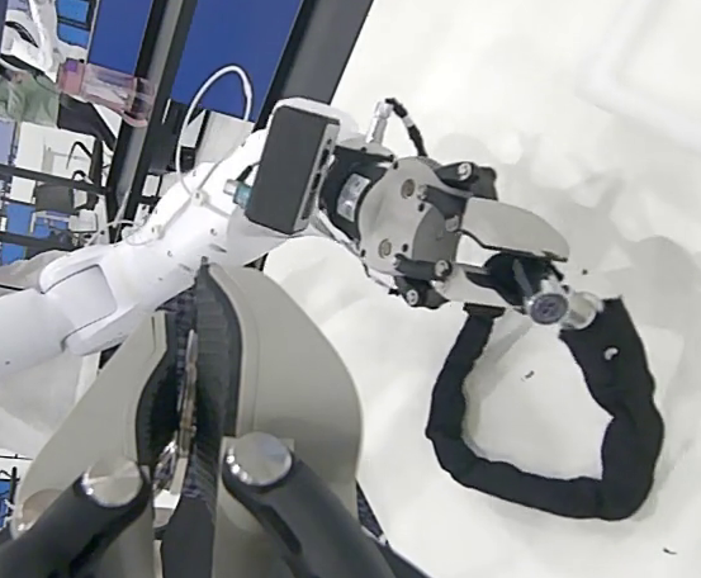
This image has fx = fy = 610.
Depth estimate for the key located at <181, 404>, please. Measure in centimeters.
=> ~11.0cm.
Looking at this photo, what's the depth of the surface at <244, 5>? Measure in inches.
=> ~86.2in.
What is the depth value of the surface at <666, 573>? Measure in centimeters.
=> ~37.6cm.
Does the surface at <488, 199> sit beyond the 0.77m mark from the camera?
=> No.
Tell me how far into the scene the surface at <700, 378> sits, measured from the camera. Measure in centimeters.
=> ~38.5cm.
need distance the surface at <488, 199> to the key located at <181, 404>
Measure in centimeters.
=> ~29.1cm.
